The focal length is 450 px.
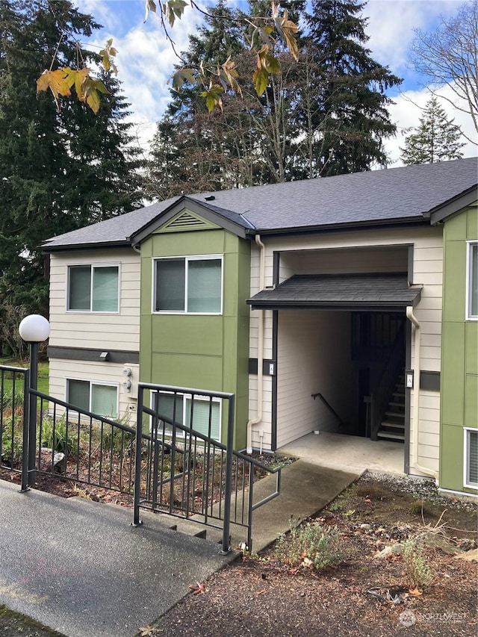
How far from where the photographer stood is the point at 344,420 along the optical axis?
11500mm

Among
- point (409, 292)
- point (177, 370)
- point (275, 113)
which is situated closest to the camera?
point (409, 292)

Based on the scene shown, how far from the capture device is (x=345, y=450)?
8477 mm

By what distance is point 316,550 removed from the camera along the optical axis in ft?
11.6

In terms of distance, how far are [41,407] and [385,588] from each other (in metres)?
3.47

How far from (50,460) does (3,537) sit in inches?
99.9

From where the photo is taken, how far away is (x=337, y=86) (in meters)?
21.0

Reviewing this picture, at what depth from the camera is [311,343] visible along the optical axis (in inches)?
384

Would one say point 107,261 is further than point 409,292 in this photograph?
Yes

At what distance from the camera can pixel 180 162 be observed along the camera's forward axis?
24.0 meters

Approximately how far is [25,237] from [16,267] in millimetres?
1469

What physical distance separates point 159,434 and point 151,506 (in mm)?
4471

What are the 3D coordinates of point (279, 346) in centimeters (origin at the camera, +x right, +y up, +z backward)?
(76, -52, -849)

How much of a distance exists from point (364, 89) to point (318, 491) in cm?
2058

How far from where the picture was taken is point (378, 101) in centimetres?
2153

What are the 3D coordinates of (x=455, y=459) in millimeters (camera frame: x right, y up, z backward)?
(3055, -1988, -6391)

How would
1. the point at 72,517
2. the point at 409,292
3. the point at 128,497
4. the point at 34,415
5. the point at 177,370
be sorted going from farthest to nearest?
the point at 177,370 > the point at 409,292 > the point at 128,497 > the point at 34,415 > the point at 72,517

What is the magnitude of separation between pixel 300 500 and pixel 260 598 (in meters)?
3.31

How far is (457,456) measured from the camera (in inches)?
251

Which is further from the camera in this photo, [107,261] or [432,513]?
[107,261]

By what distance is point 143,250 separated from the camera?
927cm

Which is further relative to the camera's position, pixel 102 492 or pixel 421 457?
pixel 421 457

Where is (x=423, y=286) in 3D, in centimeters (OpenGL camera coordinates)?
(284, 50, -700)
